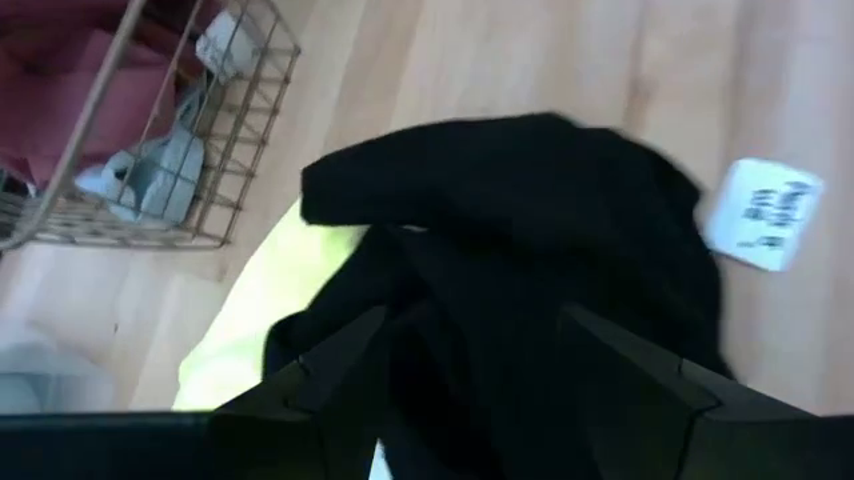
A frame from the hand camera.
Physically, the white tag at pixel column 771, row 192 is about 5cm in length.
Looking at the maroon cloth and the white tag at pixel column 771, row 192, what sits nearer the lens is the white tag.
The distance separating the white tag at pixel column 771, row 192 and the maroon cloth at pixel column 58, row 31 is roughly 41cm.
